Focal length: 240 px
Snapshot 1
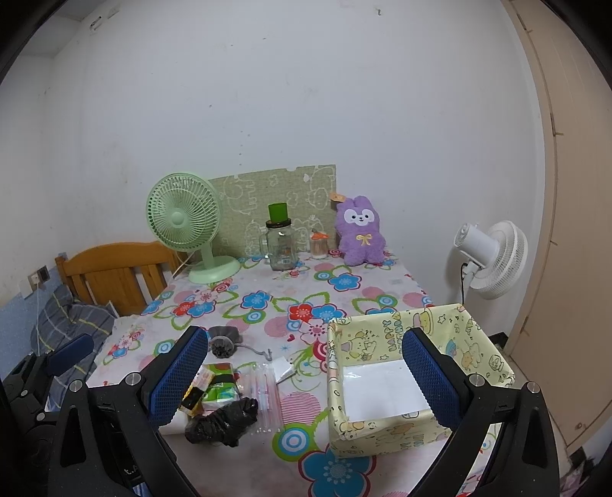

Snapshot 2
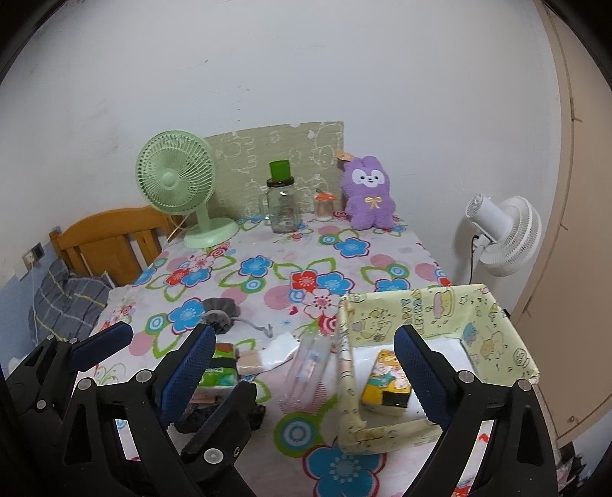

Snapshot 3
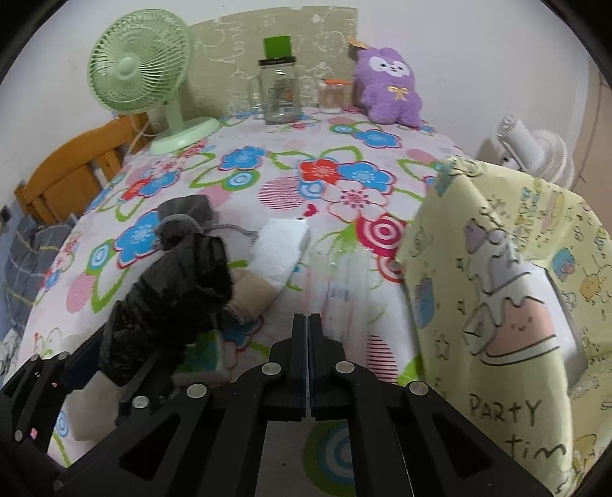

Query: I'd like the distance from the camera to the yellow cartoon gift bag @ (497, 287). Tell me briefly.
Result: Estimated at 59 millimetres.
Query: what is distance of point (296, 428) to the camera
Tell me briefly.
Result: Looks like 109 millimetres.
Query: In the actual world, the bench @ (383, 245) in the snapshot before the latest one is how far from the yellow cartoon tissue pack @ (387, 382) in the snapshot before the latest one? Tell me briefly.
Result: Just about 365 millimetres.
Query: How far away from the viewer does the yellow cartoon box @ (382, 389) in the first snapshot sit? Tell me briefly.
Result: 272 millimetres from the camera.
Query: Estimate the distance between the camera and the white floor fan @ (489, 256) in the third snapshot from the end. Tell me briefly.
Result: Depth: 597 millimetres.
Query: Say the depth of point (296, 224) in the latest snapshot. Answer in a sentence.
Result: I'd say 193 millimetres.
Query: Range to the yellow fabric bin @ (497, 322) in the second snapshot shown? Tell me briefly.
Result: Approximately 194 millimetres.
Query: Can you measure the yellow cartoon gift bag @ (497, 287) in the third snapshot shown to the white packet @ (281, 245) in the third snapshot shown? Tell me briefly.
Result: 149 millimetres or so.
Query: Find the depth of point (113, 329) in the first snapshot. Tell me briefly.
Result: About 669 millimetres from the camera.
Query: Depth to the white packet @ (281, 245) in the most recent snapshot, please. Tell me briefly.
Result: Estimated at 182 millimetres.
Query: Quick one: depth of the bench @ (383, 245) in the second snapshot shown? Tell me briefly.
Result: About 528 millimetres.
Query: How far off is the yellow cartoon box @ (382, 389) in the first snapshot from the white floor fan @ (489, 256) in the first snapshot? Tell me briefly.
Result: Roughly 629 millimetres.
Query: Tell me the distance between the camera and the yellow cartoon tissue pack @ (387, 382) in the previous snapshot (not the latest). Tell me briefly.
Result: Approximately 218 millimetres.
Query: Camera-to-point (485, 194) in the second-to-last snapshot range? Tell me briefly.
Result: About 667 millimetres.
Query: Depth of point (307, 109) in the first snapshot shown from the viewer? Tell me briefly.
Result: Roughly 622 millimetres from the viewpoint.
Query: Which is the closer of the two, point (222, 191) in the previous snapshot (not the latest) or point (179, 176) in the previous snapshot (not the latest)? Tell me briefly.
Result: Looks like point (179, 176) in the previous snapshot (not the latest).
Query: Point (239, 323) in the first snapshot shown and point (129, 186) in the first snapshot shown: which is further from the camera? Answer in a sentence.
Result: My answer is point (129, 186) in the first snapshot shown.
